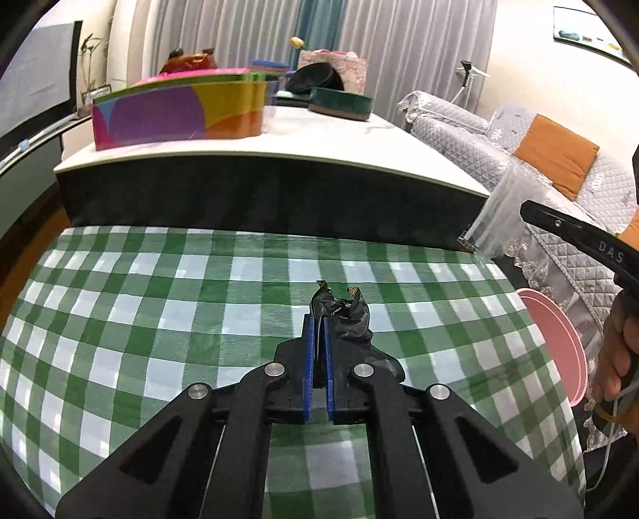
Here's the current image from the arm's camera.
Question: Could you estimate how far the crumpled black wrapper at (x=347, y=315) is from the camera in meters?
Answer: 0.146 m

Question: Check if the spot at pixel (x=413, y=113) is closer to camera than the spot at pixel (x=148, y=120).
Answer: Nope

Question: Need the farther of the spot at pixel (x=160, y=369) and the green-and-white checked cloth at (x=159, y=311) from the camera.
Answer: The green-and-white checked cloth at (x=159, y=311)

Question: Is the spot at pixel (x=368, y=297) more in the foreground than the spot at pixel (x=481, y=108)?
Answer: Yep

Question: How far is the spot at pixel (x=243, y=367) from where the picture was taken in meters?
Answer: 0.161 m

